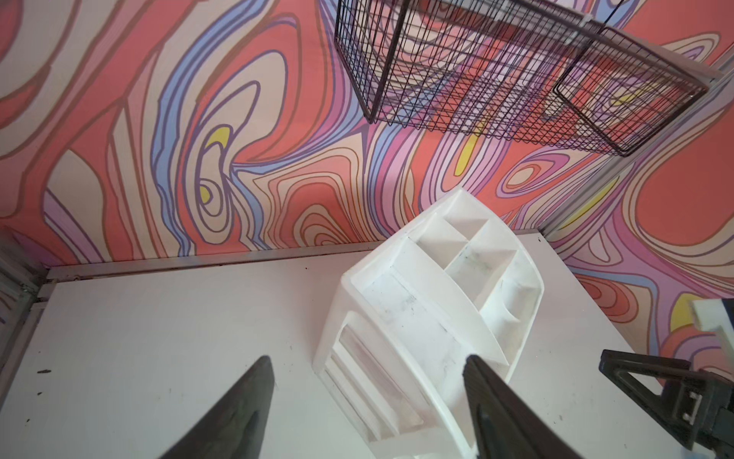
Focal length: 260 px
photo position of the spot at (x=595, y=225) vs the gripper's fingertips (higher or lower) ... Higher.
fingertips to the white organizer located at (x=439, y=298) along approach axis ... 159 millimeters.
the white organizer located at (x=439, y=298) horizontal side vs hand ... Right.
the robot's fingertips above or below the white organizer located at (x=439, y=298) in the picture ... Below.
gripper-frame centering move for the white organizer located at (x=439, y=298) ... Right: 80 millimeters, then down: 110 millimeters.
